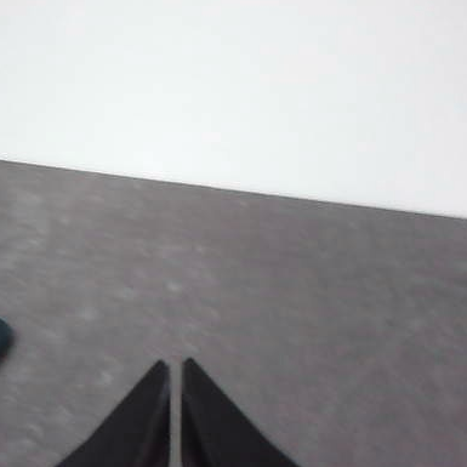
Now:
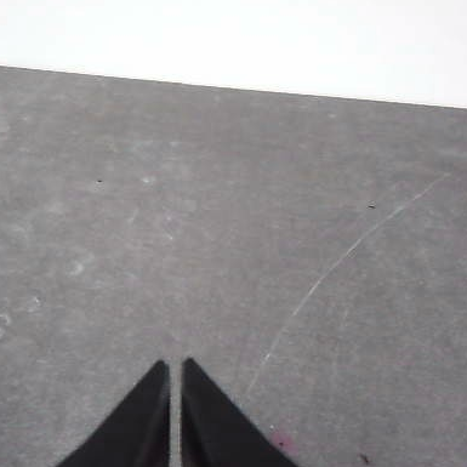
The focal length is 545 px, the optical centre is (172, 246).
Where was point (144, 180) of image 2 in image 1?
[172, 287]
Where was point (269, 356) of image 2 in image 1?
out of view
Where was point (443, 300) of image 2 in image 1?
[457, 428]
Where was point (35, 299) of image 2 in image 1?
[65, 410]
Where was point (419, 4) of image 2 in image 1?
[434, 124]
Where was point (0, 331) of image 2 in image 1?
[31, 444]
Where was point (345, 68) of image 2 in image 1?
[364, 179]
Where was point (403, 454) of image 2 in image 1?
out of view
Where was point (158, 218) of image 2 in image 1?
[183, 328]
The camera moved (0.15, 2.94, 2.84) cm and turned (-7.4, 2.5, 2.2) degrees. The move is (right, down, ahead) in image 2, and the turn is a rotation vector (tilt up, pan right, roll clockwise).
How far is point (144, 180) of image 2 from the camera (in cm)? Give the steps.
Same point in image 1: (172, 287)
Lens distortion: small
With the camera's turn undone = (172, 287) rotated by (7.4, -2.5, -2.2) degrees = (148, 217)
Disparity in y = 217 - 180 = 37 px
Pixels from centre = 217 - 246 = -29 px
Depth = (focal length * move down - pixels from centre * move ahead) / disparity = (545 * 2.94 - (-29) * 2.84) / 37 = (1602.3 - (-82.36)) / 37 = 1684.66 / 37 = 45.5 cm
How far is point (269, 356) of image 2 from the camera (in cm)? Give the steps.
Same point in image 1: out of view, so can't triangulate
Estimated depth: about 29.0 cm
